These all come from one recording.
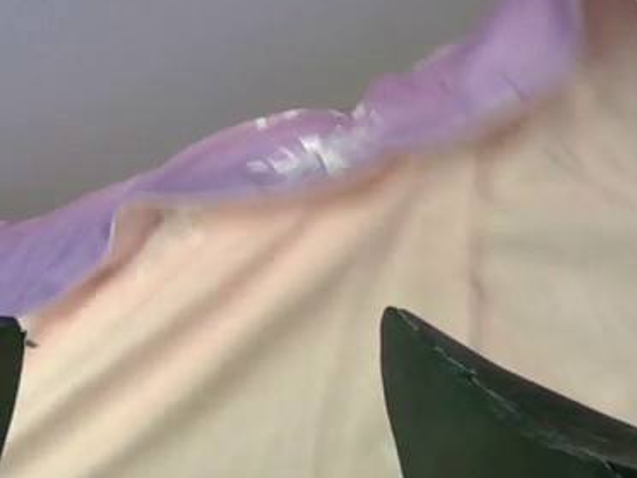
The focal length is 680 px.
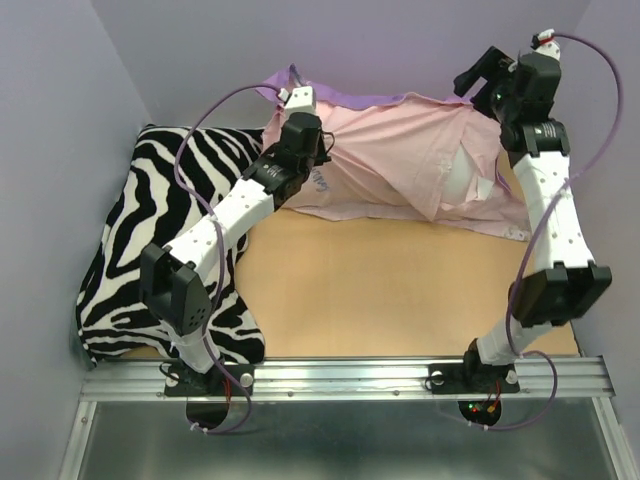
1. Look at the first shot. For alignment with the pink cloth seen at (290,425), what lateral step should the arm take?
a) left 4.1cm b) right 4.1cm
b
